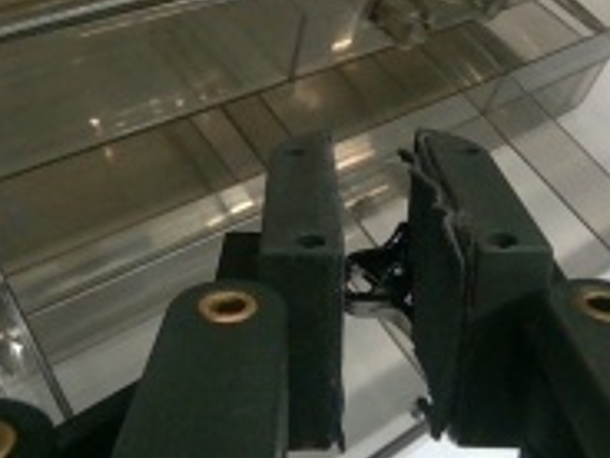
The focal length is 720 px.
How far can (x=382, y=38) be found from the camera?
0.16 metres

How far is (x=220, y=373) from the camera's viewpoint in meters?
0.07

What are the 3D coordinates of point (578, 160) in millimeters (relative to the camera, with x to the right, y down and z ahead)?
(102, -26, 268)

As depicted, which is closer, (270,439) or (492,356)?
(270,439)

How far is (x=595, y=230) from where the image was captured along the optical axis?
248 mm

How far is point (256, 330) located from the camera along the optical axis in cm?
7.0

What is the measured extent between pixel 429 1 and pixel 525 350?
10.3 cm

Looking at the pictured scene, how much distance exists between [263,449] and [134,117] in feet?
0.32

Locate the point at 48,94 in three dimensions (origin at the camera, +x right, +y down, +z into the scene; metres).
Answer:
(-0.044, -0.023, 0.122)

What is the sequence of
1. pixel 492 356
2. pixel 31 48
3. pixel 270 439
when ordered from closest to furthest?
1. pixel 270 439
2. pixel 492 356
3. pixel 31 48

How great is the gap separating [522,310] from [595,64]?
20.7 centimetres

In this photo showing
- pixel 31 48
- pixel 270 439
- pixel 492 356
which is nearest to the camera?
pixel 270 439

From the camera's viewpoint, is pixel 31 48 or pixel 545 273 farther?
pixel 31 48

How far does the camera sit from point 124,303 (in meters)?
0.20

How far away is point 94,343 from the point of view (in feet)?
0.64

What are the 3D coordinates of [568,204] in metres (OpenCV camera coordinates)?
(0.093, -0.009, 0.254)

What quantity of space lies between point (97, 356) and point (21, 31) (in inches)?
4.12

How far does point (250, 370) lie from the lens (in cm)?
6.5

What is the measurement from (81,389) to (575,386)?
0.15m

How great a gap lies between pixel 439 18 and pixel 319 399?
0.11m

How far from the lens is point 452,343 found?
0.267 feet

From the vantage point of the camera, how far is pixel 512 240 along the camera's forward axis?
79mm
